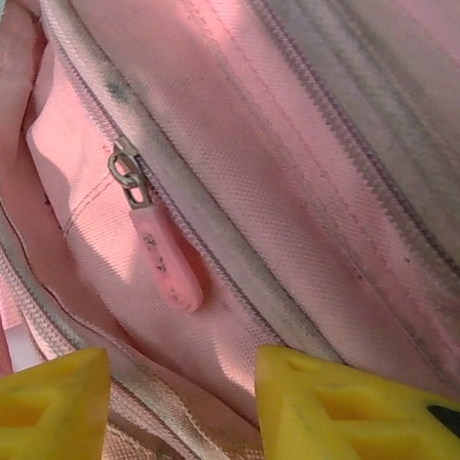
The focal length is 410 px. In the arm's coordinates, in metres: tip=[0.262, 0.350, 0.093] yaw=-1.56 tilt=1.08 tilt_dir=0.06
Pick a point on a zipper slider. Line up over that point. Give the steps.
Zipper slider: at (150, 219)
Going straight down, the gripper lands at: (187, 383)
Gap right in the image ≈ -0.007 m
Gap up in the image ≈ 0.034 m
Image right, in the arm's axes = (cos(yaw), sin(yaw)) = (cos(-1.56), sin(-1.56)) = (0.011, -1.000)
Image up, in the arm's axes = (-sin(yaw), cos(yaw)) = (1.000, 0.011)
Move = gap right × image right + gap up × image up = -0.007 × (0.011, -1.000) + 0.034 × (1.000, 0.011) = (0.034, 0.007) m
Goal = tip + move = (0.262, 0.350) + (0.034, 0.007) = (0.296, 0.357) m
Distance to move = √(0.034² + 0.007²) = 0.035 m
Lined up before the move (within 0.02 m)? 0.035 ≥ 0.02, so no
